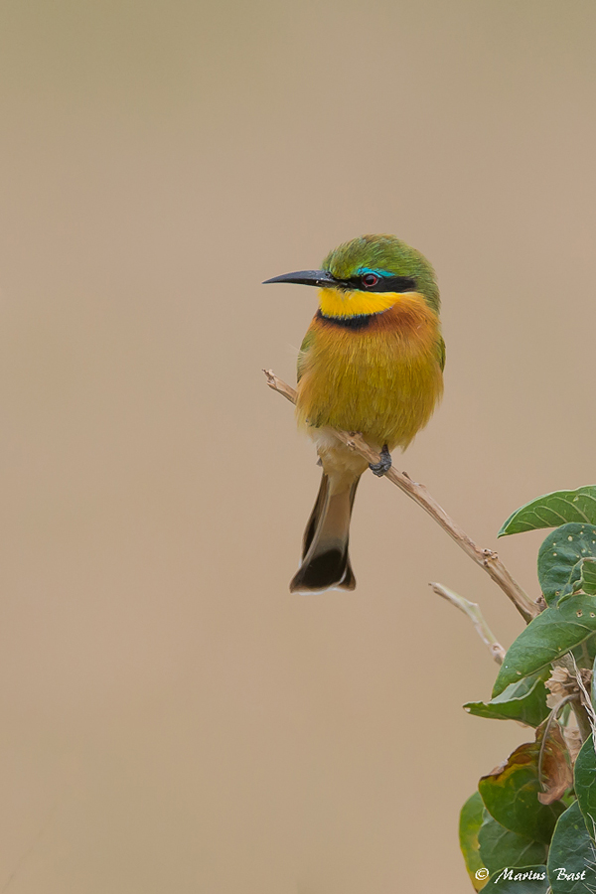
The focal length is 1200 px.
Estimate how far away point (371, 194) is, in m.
0.65
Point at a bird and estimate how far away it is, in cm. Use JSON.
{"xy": [363, 382], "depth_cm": 47.2}
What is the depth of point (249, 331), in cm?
63.6
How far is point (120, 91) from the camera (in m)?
0.64
